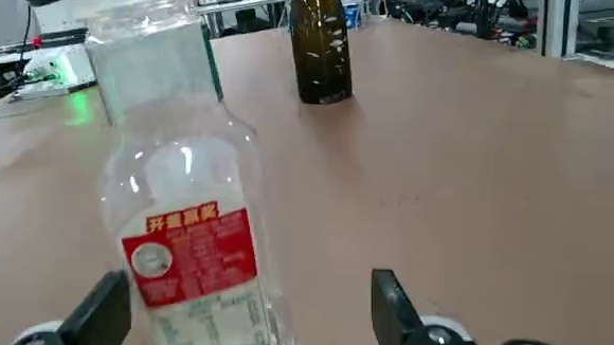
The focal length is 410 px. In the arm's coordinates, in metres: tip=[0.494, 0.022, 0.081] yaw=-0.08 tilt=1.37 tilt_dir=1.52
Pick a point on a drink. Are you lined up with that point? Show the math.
Drink: pixel (182, 199)
Where the gripper would land if lowered straight down: (254, 271)
Gap right in the image ≈ -0.016 m
Gap up in the image ≈ -0.013 m (as if seen from straight overhead; perspective puts the point's pixel above the landing spot)
Image right, in the arm's axes = (cos(yaw), sin(yaw)) = (cos(-0.08), sin(-0.08)) = (0.997, -0.080)
Image up, in the arm's axes = (-sin(yaw), cos(yaw)) = (0.080, 0.997)
Move = gap right * image right + gap up * image up = -0.016 * (0.997, -0.080) + (-0.013) * (0.080, 0.997) = (-0.017, -0.012) m
New position = tip + move = (0.494, 0.022) + (-0.017, -0.012) = (0.477, 0.010) m
Length of the move = sqrt((-0.017)^2 + (-0.012)^2) = 0.021 m
Lined up (within 0.02 m)? 0.021 >= 0.02, so no
